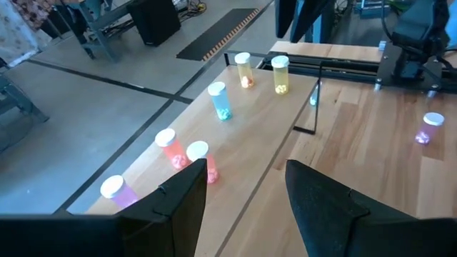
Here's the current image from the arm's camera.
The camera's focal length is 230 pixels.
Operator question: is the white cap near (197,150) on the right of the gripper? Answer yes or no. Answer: No
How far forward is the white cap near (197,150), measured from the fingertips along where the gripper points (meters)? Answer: 0.150 m
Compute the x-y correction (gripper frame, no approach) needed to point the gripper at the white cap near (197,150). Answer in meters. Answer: 0.049 m left, 0.059 m down
